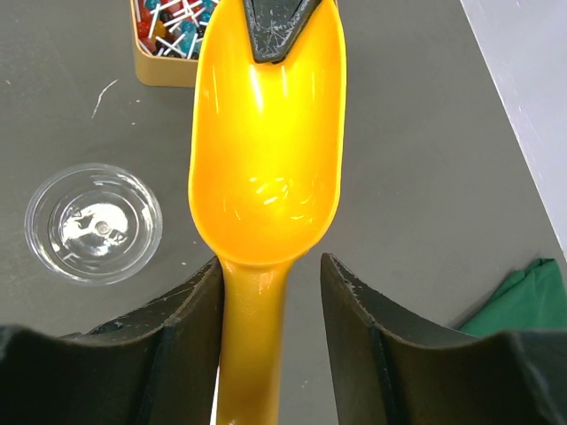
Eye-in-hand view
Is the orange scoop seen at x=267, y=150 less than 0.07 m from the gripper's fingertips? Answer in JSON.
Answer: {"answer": true}
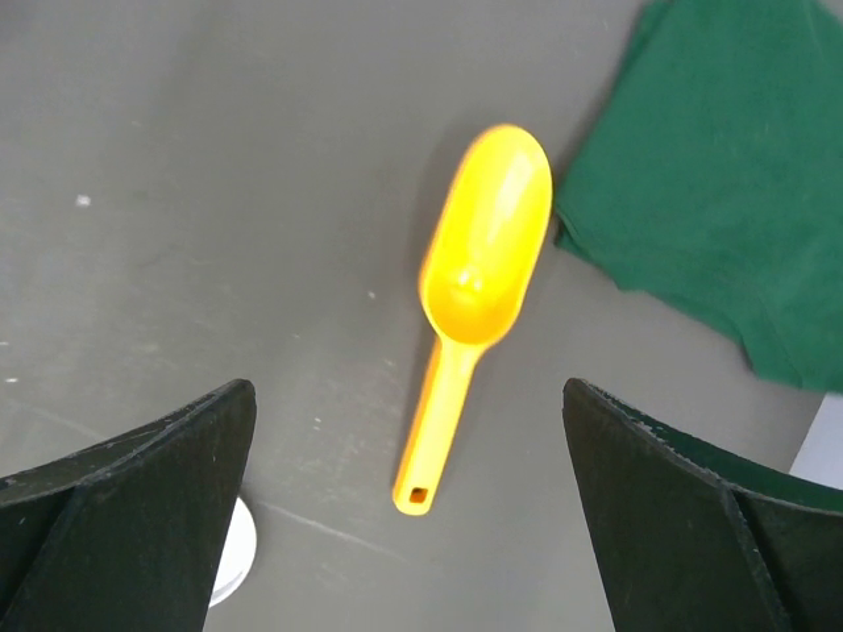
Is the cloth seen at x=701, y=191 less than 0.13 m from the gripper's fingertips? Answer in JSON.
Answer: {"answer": false}
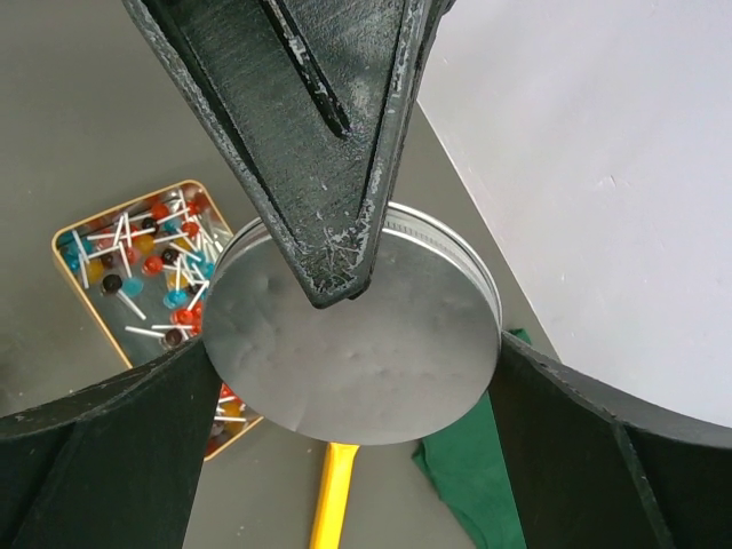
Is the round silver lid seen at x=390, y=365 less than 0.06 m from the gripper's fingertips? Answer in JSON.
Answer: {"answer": true}
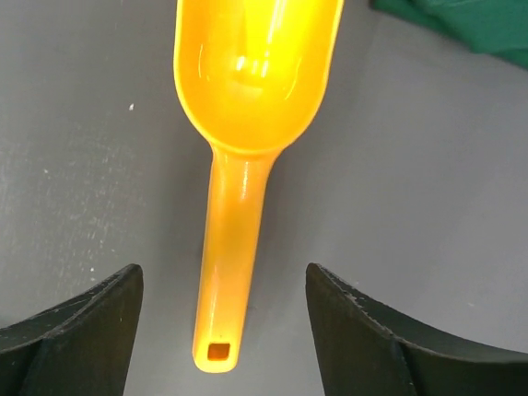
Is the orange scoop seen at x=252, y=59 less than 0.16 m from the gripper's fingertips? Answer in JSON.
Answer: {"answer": true}
